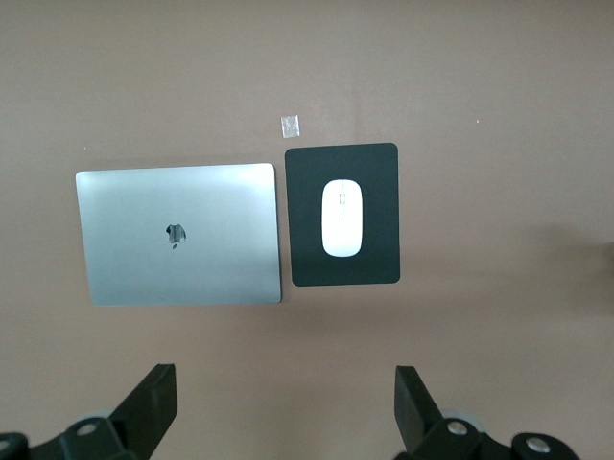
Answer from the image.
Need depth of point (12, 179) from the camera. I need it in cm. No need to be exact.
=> 57cm
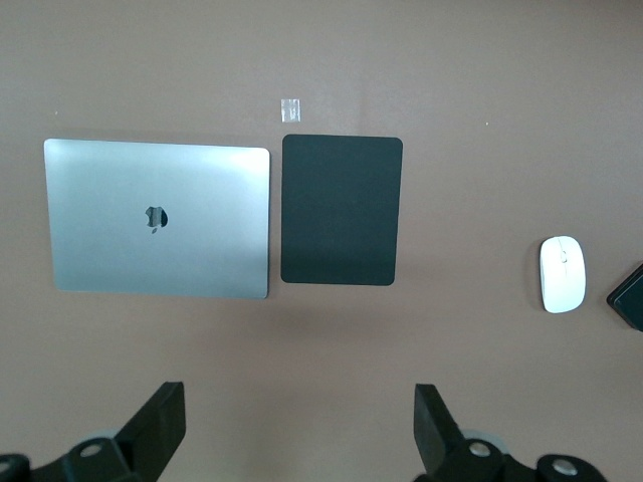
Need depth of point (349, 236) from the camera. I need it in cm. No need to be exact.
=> 55cm
